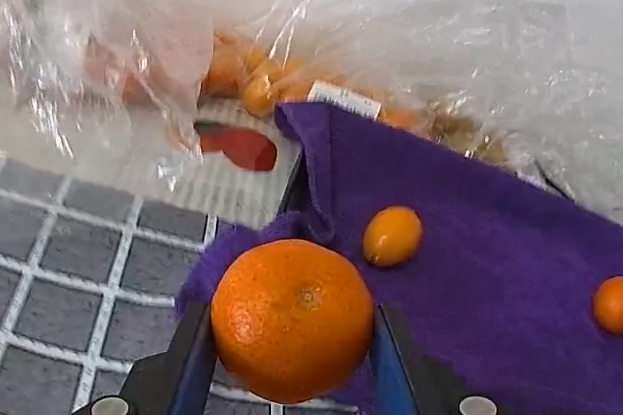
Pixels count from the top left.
**Splitting the image down the middle, would the right piece hold more or less of the purple towel at column 500, row 268 than the left piece?**
More.

**After turning the image a quarter turn clockwise, would the round orange at column 617, row 304 sit below or above the oval fruit at column 390, row 236?**
Below.

**Sweeping your gaze from the left side of the picture, which of the oval fruit at column 390, row 236 or the round orange at column 617, row 304 would you notice later?**
The round orange.

